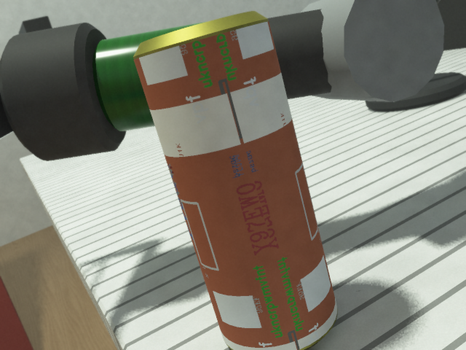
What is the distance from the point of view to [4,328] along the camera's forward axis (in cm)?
147.8

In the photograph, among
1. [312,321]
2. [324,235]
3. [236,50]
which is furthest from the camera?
[324,235]

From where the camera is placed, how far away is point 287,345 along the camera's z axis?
18.6cm

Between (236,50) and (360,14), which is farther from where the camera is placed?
(360,14)

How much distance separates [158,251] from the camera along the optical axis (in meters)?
0.338

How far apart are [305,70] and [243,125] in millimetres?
87

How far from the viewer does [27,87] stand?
0.229 metres

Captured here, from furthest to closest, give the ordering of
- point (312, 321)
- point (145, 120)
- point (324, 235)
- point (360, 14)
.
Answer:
1. point (324, 235)
2. point (145, 120)
3. point (360, 14)
4. point (312, 321)

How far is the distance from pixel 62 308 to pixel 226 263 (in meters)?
2.013

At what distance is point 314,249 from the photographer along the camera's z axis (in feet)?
0.613

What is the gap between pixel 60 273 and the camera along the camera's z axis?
2379 millimetres

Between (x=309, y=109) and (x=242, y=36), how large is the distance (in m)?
0.570

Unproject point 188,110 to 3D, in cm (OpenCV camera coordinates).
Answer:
(-1.5, -2.2, 16.2)

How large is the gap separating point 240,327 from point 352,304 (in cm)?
5.8

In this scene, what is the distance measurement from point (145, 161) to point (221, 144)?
520 mm

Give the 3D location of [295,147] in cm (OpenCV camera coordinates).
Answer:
(2.4, -1.1, 18.1)

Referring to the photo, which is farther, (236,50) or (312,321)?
(312,321)

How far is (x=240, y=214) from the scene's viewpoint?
0.560 ft

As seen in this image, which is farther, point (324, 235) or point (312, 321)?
point (324, 235)

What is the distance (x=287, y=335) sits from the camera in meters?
0.185

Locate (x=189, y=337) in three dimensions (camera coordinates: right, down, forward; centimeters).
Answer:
(-2.1, 7.7, 22.5)

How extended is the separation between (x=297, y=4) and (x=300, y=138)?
389.7 centimetres

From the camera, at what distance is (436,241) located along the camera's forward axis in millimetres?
247
